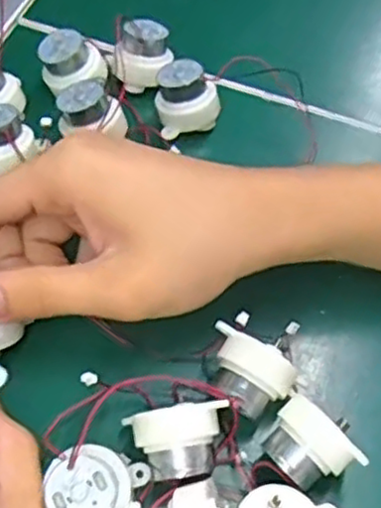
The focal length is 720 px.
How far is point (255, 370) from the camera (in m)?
0.272
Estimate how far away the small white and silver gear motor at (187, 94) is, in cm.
36.0
